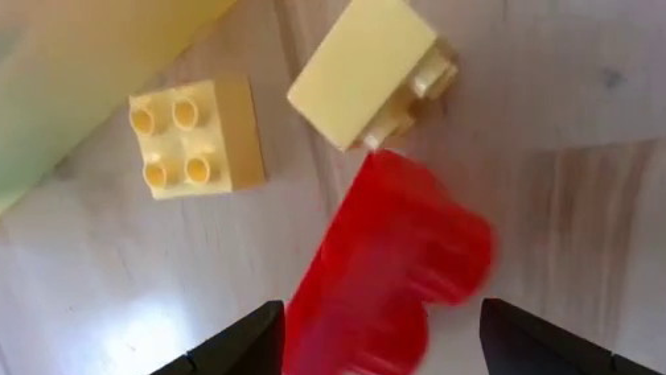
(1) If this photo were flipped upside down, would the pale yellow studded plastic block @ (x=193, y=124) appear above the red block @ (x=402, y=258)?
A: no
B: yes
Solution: A
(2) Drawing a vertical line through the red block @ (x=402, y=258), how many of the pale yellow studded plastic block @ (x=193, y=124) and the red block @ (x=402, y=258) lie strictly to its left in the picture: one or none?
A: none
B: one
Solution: B
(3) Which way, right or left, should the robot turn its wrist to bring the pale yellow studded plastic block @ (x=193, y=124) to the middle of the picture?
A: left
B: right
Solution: A
